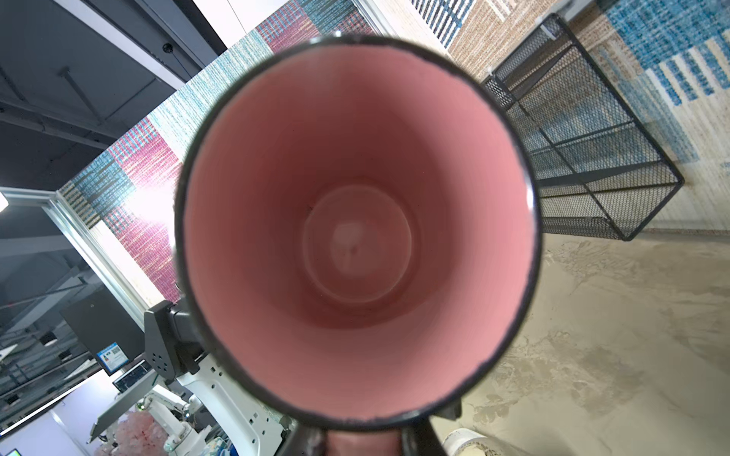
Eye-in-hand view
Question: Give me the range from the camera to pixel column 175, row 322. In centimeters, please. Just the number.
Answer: 37.5

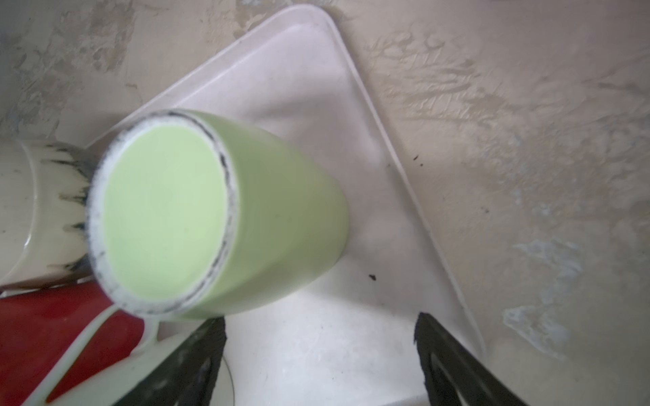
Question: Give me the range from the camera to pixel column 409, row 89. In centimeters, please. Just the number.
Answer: 15.7

